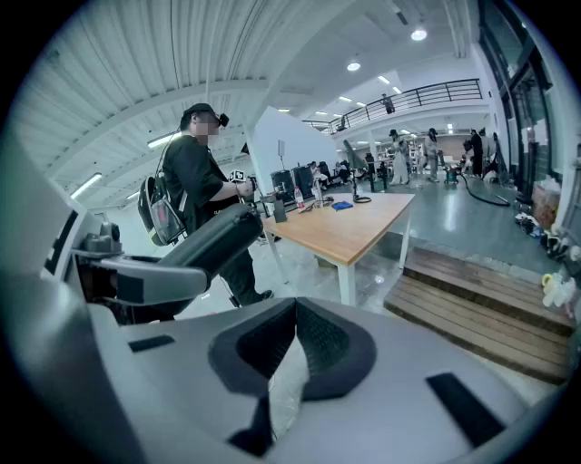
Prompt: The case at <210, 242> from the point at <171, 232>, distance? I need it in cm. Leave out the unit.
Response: 90.2

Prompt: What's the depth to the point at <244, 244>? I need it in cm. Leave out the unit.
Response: 15.4

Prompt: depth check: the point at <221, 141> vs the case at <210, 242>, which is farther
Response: point at <221, 141>

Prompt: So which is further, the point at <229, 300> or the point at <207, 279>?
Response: point at <229, 300>

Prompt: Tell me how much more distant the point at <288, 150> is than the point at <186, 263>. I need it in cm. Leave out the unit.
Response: 414.8

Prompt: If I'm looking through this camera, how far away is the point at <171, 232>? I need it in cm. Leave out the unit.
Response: 70.8

